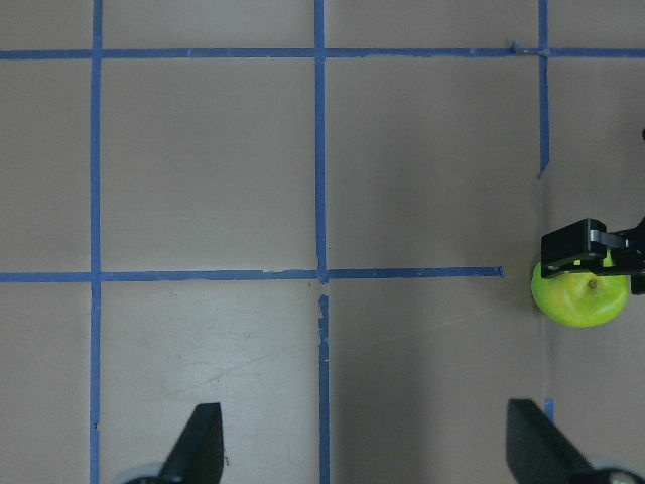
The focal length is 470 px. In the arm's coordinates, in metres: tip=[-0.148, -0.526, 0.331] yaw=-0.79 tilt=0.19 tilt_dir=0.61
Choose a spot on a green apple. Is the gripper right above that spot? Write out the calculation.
Green apple: at (583, 299)
Spot straight below the gripper: (330, 321)
Error right in the picture ≈ 0.234 m
Error up in the picture ≈ 0.022 m
Picture right, in the arm's axes = (cos(yaw), sin(yaw)) = (cos(-0.79), sin(-0.79)) = (0.704, -0.710)
Picture up, in the arm's axes = (-sin(yaw), cos(yaw)) = (0.710, 0.704)
Move = error right × picture right + error up × picture up = 0.234 × (0.704, -0.710) + 0.022 × (0.710, 0.704) = (0.180, -0.151) m
New position = tip + move = (-0.148, -0.526) + (0.180, -0.151) = (0.032, -0.677) m
Distance to move = √(0.180² + (-0.151)²) = 0.235 m
Lined up (within 0.02 m)? 0.235 ≥ 0.02, so no
